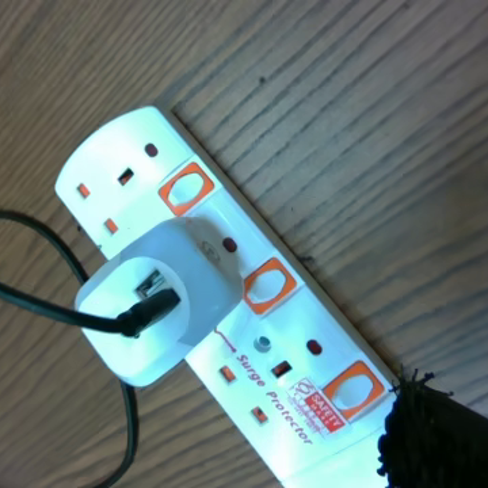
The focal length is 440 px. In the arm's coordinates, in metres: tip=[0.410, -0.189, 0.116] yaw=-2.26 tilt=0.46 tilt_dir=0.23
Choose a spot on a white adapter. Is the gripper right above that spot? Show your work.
White adapter: pixel (172, 259)
Where the gripper would land: (267, 291)
Error right in the image ≈ -0.030 m
Error up in the image ≈ 0.017 m
Image right, in the arm's axes = (cos(yaw), sin(yaw)) = (cos(-2.26), sin(-2.26)) = (-0.636, -0.772)
Image up, in the arm's axes = (-sin(yaw), cos(yaw)) = (0.772, -0.636)
Move = error right · image right + error up · image up = -0.030 · (-0.636, -0.772) + 0.017 · (0.772, -0.636) = (0.032, 0.012) m
New position = tip + move = (0.410, -0.189) + (0.032, 0.012) = (0.442, -0.177) m
Length of the move = √(0.032² + 0.012²) = 0.034 m
Lined up (within 0.02 m)? 0.034 ≥ 0.02, so no
